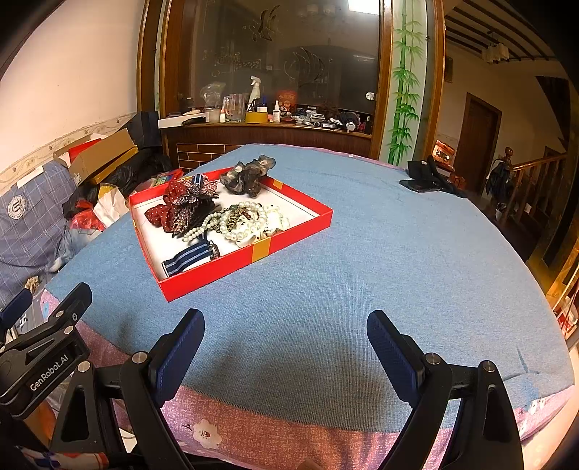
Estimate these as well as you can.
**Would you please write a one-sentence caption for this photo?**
An open box of hair accessories rests on a cloth-covered table in a room with a large mirror, with black gripper fingers in the foreground.

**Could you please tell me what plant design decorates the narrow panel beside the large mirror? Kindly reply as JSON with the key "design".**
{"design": "bamboo"}

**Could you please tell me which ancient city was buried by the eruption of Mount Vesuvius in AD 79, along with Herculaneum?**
Pompeii

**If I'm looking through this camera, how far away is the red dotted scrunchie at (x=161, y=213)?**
29.1 cm

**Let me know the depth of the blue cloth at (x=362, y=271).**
26.6 cm

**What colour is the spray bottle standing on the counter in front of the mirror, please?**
White

